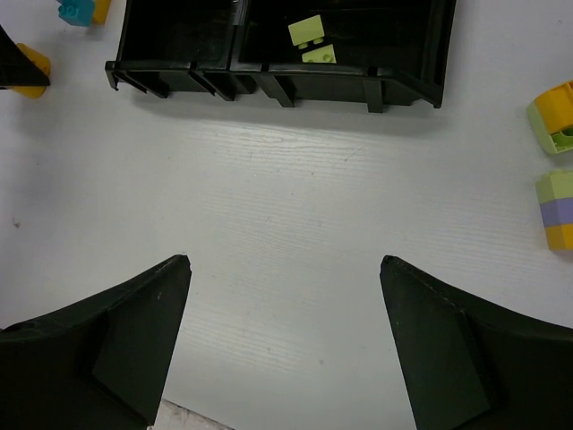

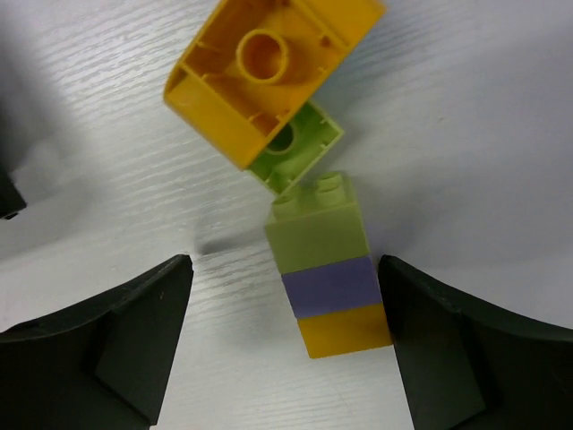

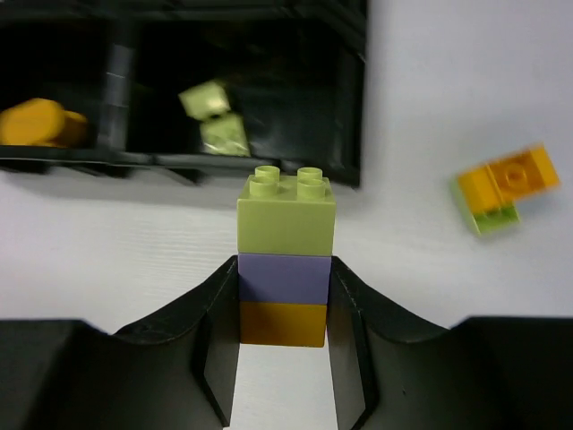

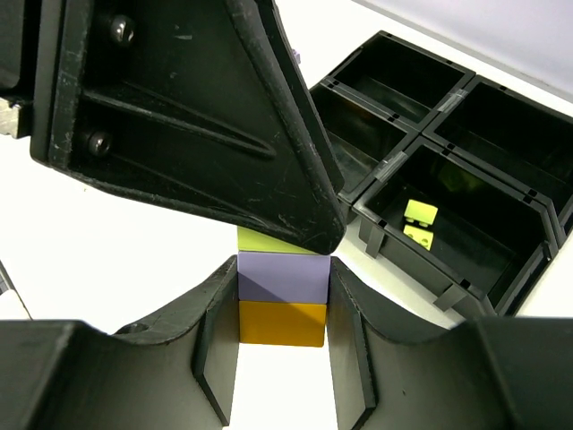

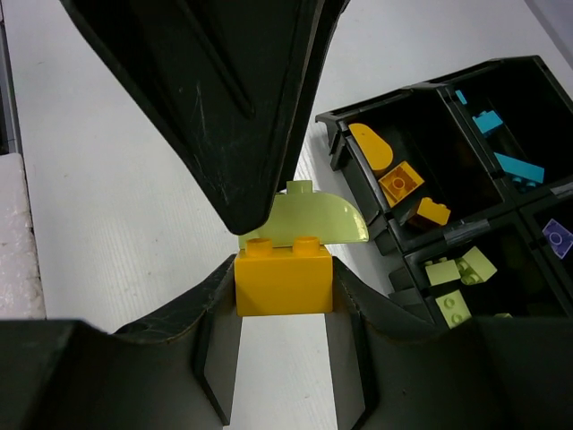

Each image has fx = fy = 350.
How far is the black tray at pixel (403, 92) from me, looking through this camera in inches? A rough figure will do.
16 inches.
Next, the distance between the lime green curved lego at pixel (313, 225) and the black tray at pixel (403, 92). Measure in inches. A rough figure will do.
13 inches.
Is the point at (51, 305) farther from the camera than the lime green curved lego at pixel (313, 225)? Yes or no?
Yes.
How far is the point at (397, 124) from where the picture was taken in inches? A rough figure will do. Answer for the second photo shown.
5 inches.
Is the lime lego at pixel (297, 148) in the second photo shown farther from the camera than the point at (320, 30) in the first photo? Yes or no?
No.
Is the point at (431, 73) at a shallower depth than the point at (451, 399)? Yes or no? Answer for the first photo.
No.
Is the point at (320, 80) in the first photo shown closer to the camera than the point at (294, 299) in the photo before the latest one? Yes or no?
No.
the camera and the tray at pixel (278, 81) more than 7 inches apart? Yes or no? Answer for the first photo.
Yes.
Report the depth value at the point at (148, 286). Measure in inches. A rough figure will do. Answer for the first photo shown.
4 inches.
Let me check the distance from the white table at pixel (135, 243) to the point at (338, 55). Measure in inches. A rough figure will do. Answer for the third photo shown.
9 inches.
